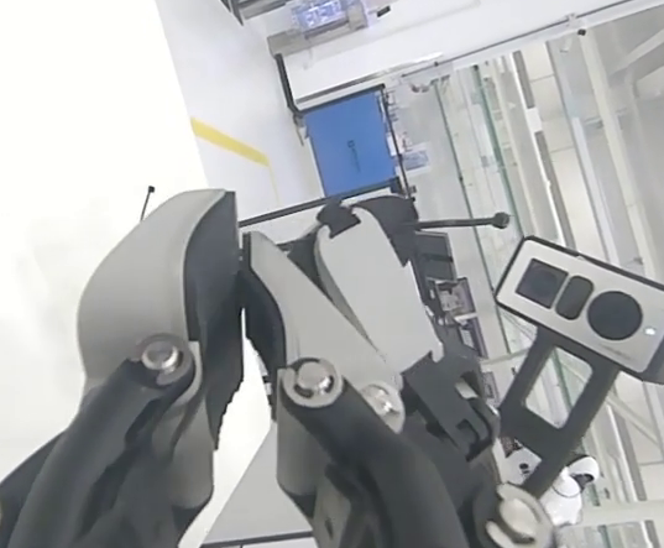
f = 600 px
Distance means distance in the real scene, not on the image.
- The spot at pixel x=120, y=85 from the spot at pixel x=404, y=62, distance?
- around 304.6 centimeters
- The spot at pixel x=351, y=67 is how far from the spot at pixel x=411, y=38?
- around 36.9 centimeters
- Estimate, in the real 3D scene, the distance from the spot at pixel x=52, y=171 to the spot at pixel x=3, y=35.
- around 9.2 centimeters
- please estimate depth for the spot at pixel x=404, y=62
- around 330.4 centimeters
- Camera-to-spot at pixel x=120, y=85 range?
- around 49.9 centimeters
